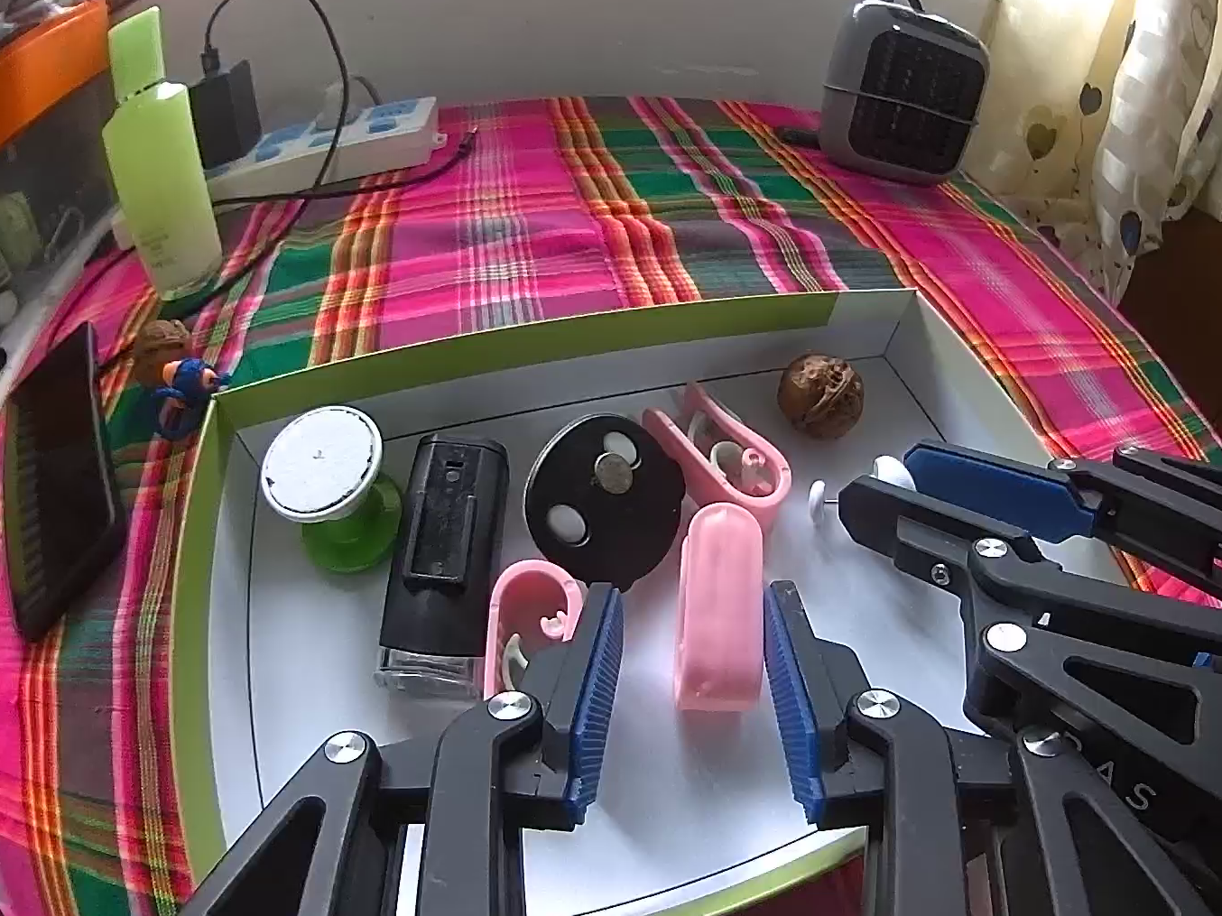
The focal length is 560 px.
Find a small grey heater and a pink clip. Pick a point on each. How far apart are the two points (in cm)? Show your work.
Small grey heater: at (903, 78), depth ≈ 28.8 cm
Pink clip: at (727, 465), depth ≈ 15.5 cm
Gap in the image plane ≈ 28.8 cm
Depth gap = 28.8 - 15.5 = 13.3 cm
Straight-line distance = √(gap in the image plane² + depth gap²) = √(28.8² + 13.3²) = 31.7 cm
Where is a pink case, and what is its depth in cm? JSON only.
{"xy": [717, 611], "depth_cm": 11.7}
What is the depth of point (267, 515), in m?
0.132
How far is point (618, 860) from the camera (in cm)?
9.9
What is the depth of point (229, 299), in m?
0.188
